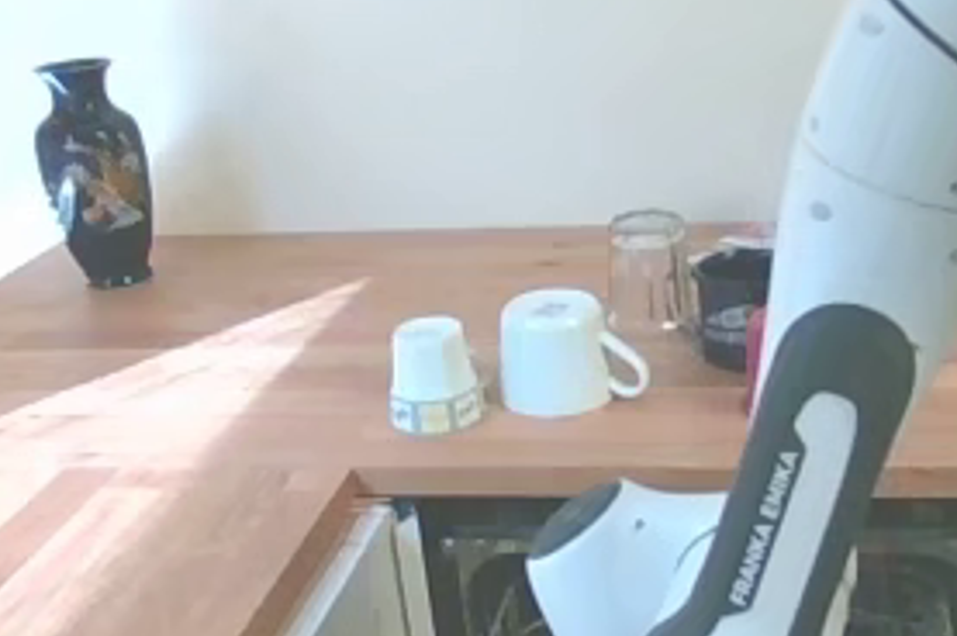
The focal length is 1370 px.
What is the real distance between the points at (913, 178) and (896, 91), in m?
0.037
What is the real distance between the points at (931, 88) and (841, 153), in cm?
5.0
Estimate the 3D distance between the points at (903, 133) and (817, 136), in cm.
4.7
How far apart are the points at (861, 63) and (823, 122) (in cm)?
3.3
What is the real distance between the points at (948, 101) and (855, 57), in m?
0.048
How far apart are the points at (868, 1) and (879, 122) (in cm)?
5.3
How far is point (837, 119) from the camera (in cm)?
60.2
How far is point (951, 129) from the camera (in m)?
0.574
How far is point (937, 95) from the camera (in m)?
0.570
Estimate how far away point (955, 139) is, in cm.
57.6
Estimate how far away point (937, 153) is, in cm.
57.9
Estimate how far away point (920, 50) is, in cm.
56.9
